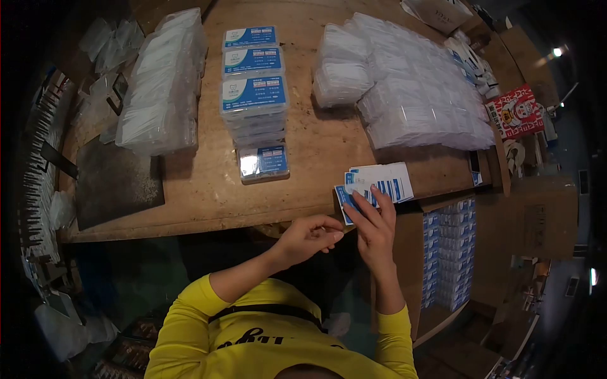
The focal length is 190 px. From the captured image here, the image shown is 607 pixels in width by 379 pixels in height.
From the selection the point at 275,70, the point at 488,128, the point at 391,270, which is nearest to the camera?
the point at 275,70

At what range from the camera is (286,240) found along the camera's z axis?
0.26 metres

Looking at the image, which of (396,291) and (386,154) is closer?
(396,291)

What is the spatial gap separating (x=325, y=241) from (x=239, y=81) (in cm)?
23.3

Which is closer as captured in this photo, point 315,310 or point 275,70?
point 275,70

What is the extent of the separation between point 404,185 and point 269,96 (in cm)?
32.2

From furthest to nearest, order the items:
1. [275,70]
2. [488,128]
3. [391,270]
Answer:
[488,128] > [391,270] > [275,70]

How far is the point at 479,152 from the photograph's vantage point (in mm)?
511

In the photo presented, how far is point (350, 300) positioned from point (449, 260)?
629 millimetres

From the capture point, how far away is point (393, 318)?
11.57 inches

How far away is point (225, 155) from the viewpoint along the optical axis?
29.5 centimetres

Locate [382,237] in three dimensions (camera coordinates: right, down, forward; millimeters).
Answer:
(106, 55, 265)

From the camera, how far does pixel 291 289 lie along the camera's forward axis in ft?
1.18

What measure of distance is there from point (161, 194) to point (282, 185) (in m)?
0.22

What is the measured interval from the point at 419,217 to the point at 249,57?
60.3cm

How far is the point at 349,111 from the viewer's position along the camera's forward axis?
1.195 feet

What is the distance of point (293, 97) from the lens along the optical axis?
1.090 feet

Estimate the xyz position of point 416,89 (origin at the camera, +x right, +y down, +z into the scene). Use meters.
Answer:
(0.190, -0.197, 0.266)

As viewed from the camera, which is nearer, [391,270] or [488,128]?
[391,270]

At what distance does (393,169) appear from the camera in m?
0.37

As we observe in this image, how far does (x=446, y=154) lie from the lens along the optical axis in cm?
44.8

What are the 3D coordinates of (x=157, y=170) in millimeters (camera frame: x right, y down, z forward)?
(-266, -51, 258)

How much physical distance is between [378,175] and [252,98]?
0.887 ft
